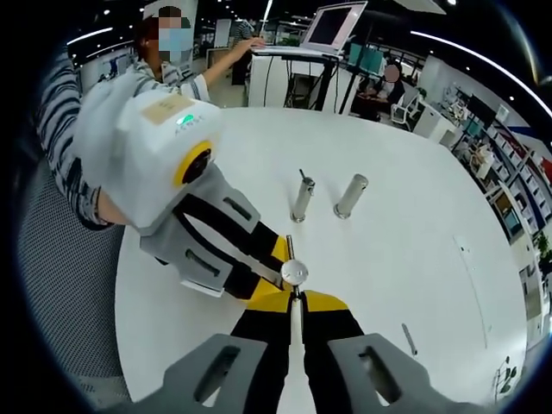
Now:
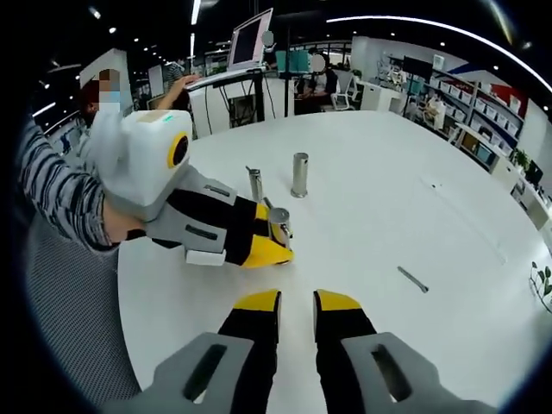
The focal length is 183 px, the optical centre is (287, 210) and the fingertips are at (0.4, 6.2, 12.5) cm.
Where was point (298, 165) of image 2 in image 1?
[355, 188]
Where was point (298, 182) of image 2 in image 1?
[346, 202]
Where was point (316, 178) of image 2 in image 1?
[363, 201]
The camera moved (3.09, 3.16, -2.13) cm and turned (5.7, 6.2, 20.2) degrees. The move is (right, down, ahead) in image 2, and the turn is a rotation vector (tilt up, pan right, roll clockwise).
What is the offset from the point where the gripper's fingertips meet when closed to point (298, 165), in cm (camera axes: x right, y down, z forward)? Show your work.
Same point in image 1: (355, 188)
Lens distortion: small
With the camera's turn undone = (355, 188) rotated by (-5.7, -6.2, -20.2) degrees = (325, 189)
Disparity in x = 325 − 298 = 27 px
Pixels from centre = 325 − 287 = 38 px
Depth = (focal length × move right − pixels from centre × move ahead) ÷ disparity = (183 × 3.09 − 38 × (-2.13)) ÷ 27 = (565.47 − (-80.94)) ÷ 27 = 646.41 ÷ 27 = 23.9 cm
Right of the camera ≈ 1.6 cm
Down from the camera ≈ -6.1 cm
From the fingertips = (right, down, depth) − fingertips = (1.6, -6.1, 23.9) − (0.4, 6.2, 12.5) = (1.2, -12.3, 11.4) cm
If I closed now, would that point be between the fingertips? no
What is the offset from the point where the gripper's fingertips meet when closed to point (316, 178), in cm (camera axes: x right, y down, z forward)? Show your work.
Same point in image 1: (363, 201)
Lens distortion: too large to triangulate
Depth ≈ 30.2 cm
Right of the camera ≈ 4.9 cm
Down from the camera ≈ -5.5 cm
From the fingertips = (right, down, depth) − fingertips = (4.9, -5.5, 30.2) − (0.4, 6.2, 12.5) = (4.5, -11.7, 17.7) cm
If I closed now, would that point be between the fingertips? no
